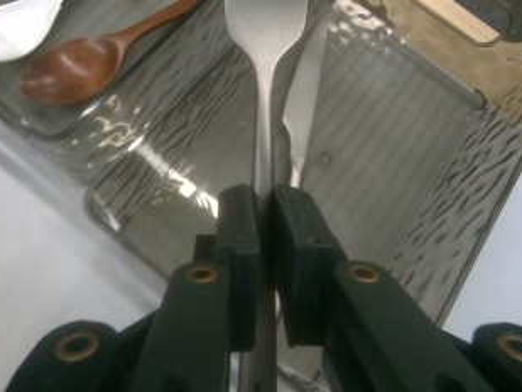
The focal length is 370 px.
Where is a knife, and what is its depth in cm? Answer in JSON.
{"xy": [298, 117], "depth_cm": 25.2}
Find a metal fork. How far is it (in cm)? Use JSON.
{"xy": [266, 9], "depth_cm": 12.2}
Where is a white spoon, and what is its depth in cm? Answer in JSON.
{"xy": [2, 32], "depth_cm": 22.5}
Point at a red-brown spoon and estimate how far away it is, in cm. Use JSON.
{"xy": [70, 75], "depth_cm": 22.0}
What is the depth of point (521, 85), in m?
0.250
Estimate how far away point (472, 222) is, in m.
0.185
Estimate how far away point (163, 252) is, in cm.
22.1
